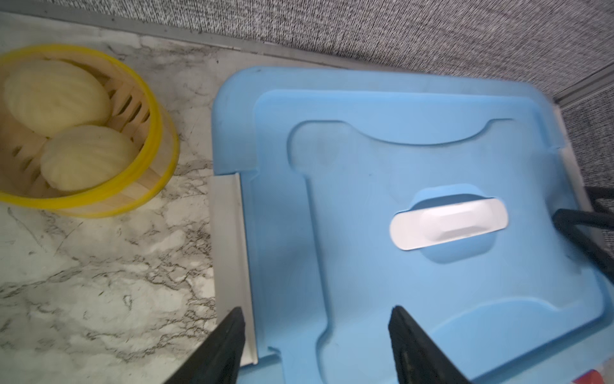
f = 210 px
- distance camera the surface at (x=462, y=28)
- approximately 0.396 m
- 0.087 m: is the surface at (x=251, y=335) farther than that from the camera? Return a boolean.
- true
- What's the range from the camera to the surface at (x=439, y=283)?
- approximately 0.148 m
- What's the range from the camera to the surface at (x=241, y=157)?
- approximately 0.128 m
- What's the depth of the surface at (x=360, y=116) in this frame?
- approximately 0.161 m
